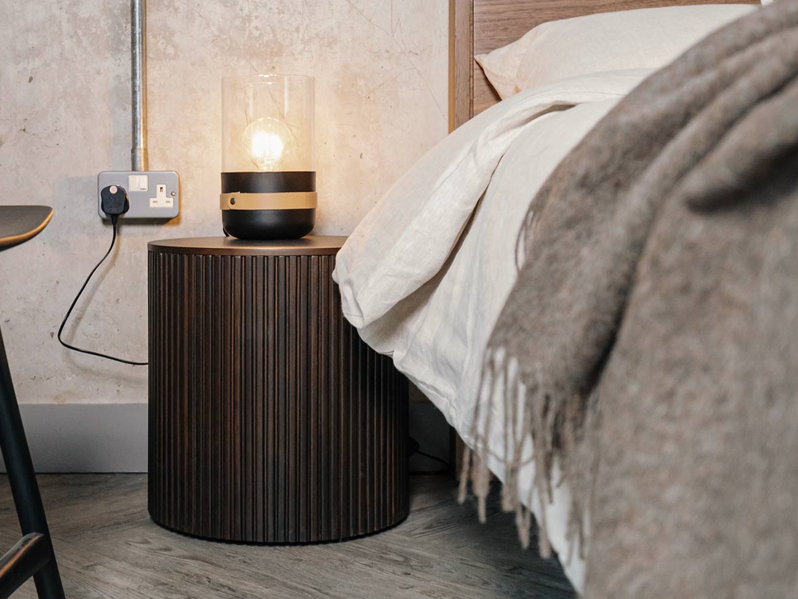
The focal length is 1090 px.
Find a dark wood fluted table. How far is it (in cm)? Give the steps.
Location: (267, 398)
Endpoints: (203, 239), (326, 540)
Apparent span = √((326 − 203)² + (540 − 239)²) = 325 px
True span ≈ 51.5 cm
Distance from the camera = focal length × true span / apparent span = 1090 × 51.5 / 325 = 172.7 cm
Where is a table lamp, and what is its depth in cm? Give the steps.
Location: (267, 156)
Endpoints: (267, 74), (267, 239)
Apparent span = 239 − 74 = 165 px
True span ≈ 29.9 cm
Distance from the camera = focal length × true span / apparent span = 1090 × 29.9 / 165 = 197.5 cm
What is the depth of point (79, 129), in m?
2.120
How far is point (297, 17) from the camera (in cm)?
210.4
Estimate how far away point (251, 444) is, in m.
1.718
